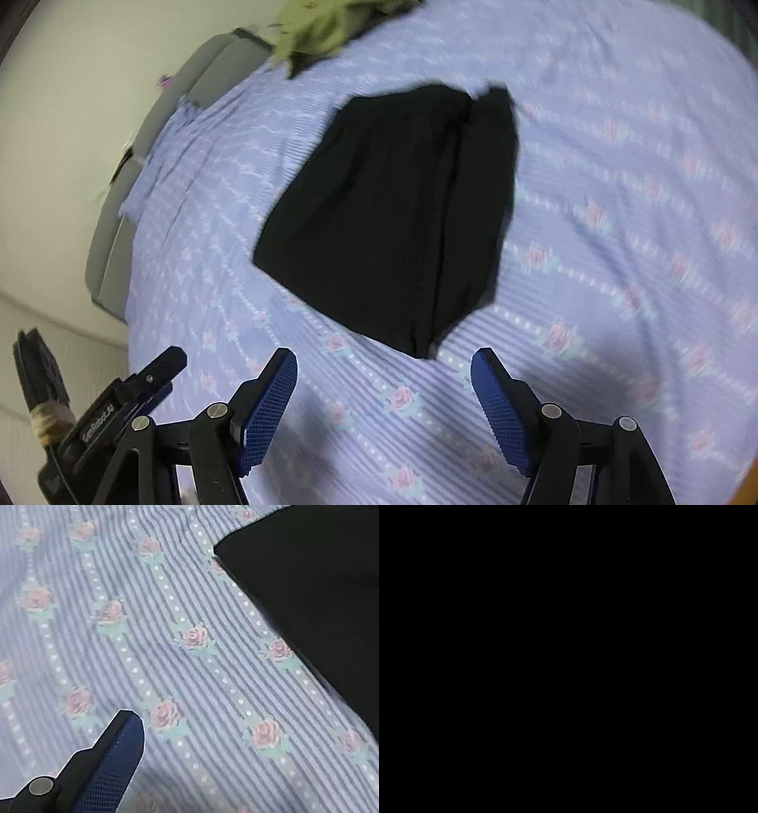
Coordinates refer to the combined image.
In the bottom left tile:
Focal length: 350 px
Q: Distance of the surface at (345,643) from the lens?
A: 24.6 centimeters
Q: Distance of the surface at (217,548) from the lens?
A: 27.8 centimeters
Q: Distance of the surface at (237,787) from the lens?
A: 21.6 centimeters
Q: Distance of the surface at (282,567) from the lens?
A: 27.3 centimeters
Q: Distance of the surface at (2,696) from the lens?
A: 23.7 centimeters
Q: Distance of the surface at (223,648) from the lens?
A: 25.4 centimeters
